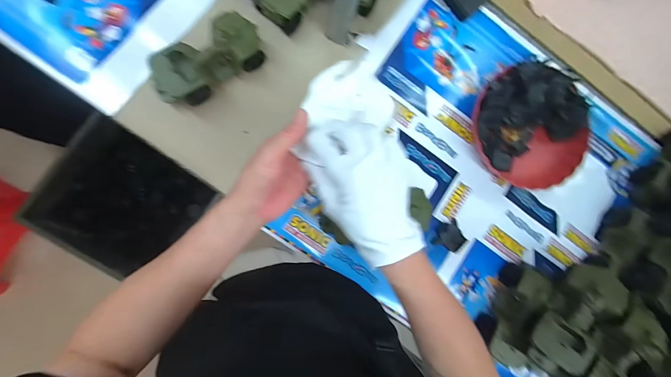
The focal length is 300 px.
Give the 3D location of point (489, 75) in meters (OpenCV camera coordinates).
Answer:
(0.310, -0.228, 0.597)

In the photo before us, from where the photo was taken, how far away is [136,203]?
1.001m

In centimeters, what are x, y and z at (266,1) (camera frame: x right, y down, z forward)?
(-11.4, -31.1, 49.5)

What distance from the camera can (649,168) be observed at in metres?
0.606

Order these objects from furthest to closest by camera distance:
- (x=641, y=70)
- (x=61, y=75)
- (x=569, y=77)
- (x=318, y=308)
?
(x=641, y=70)
(x=569, y=77)
(x=61, y=75)
(x=318, y=308)

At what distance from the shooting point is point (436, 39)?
0.594 meters

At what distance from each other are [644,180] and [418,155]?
1.598 ft

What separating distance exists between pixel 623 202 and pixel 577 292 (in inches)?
10.06

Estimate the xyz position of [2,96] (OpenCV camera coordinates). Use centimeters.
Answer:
(-132.9, -36.7, 118.6)

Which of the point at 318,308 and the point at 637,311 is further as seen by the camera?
the point at 637,311

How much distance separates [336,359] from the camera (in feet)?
1.195

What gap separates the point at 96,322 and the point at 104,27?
0.492 meters

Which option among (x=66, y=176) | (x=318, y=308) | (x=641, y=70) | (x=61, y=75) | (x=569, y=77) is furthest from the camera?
(x=66, y=176)

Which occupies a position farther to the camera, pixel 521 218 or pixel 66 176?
pixel 66 176

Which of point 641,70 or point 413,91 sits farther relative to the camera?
point 641,70

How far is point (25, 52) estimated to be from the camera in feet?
1.572

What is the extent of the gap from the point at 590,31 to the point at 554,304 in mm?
709

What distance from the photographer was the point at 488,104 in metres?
0.549

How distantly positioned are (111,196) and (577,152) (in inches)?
49.12

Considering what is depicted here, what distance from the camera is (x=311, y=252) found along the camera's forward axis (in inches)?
21.31

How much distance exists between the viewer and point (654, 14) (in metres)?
0.688

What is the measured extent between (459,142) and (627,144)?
410 millimetres

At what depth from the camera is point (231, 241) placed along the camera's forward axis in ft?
0.987
